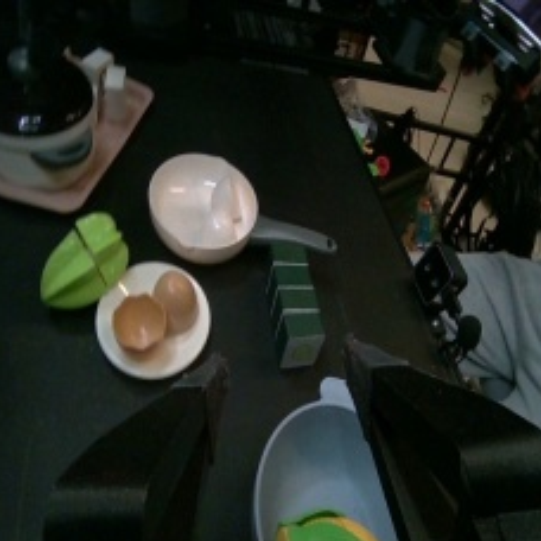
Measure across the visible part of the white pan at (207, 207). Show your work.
Physical size ≈ 8.9 cm
Edges: (206, 261), (256, 195)
Apparent size = √((256 − 206)² + (261 − 195)²) = 83 px
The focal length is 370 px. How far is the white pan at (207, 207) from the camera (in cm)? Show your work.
Depth = focal length × physical size / apparent size = 370 × 8.9 / 83 = 39.7 cm
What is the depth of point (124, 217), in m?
0.389
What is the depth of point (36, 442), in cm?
26.5
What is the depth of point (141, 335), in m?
0.294
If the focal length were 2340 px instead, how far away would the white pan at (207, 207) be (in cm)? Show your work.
Depth = focal length × physical size / apparent size = 2340 × 8.9 / 83 = 250.9 cm
